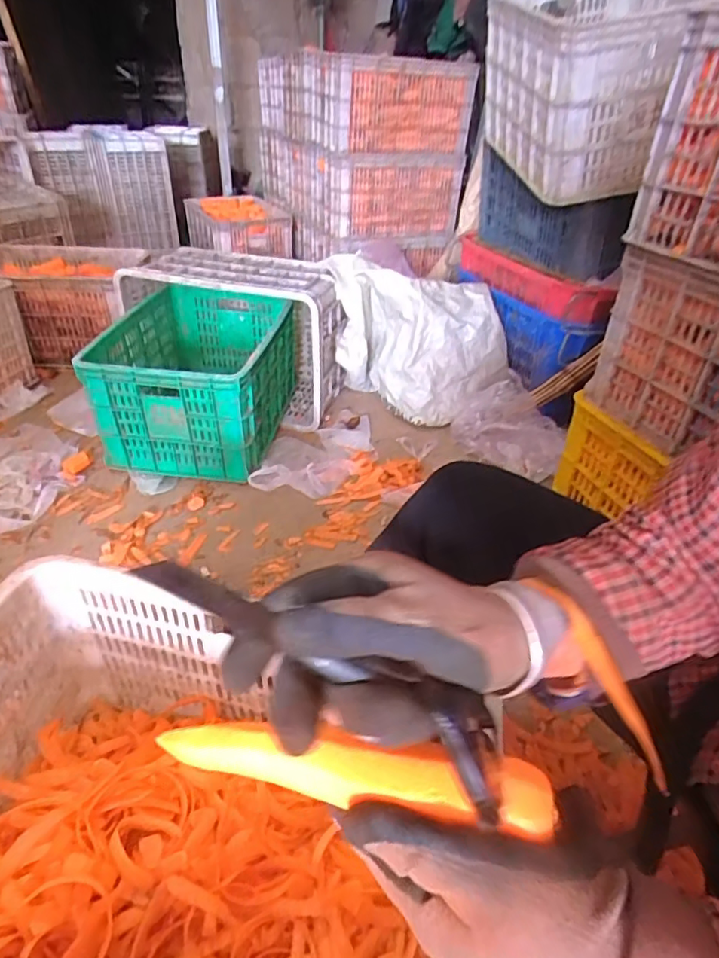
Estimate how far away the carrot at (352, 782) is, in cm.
28.5
